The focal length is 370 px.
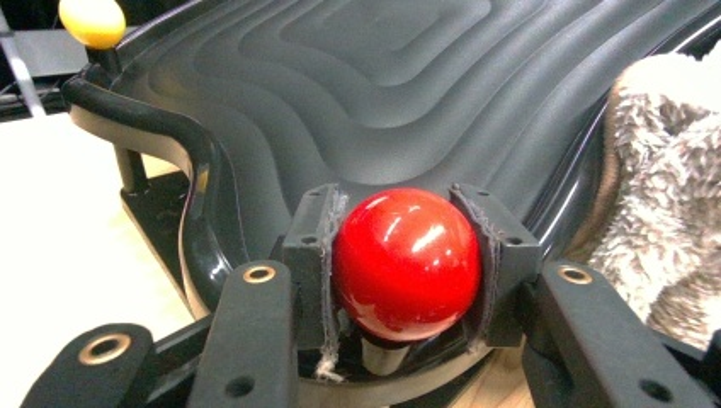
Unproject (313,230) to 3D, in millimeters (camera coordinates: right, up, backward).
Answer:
(-11, -6, -84)

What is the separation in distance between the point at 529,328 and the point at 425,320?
2.0 cm

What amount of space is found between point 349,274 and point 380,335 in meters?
0.016

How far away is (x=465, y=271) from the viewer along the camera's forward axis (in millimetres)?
79

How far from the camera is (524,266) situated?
77 millimetres

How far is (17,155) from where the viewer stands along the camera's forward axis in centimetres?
32.3

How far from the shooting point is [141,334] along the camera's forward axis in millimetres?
61

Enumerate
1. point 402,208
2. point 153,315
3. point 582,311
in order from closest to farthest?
point 582,311 → point 402,208 → point 153,315

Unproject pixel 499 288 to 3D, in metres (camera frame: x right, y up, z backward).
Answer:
(0.030, -0.018, -0.079)

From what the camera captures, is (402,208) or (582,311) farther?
(402,208)

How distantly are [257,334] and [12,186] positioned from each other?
1.146 ft

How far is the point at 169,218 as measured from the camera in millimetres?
254

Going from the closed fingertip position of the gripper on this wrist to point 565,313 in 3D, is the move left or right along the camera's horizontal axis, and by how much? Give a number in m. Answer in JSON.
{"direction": "right", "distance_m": 0.024}

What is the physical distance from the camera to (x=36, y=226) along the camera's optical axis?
0.849 ft

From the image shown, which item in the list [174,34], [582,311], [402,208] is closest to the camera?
[582,311]

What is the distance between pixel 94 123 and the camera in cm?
18.9

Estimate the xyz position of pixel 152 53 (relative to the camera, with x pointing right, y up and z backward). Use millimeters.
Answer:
(-148, 107, -259)

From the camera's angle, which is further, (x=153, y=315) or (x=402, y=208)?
(x=153, y=315)

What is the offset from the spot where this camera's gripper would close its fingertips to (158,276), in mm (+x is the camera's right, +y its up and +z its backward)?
(-141, -39, -125)

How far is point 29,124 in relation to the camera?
367 millimetres

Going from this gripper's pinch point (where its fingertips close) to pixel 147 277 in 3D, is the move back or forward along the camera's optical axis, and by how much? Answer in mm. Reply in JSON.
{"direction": "forward", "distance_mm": 123}

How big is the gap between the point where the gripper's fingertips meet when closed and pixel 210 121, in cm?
14.7

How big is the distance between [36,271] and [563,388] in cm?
29.1

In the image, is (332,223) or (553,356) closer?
(553,356)

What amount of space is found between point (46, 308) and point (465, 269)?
9.67 inches

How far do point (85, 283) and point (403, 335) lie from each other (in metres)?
0.233

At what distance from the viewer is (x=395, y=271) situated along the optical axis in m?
0.076
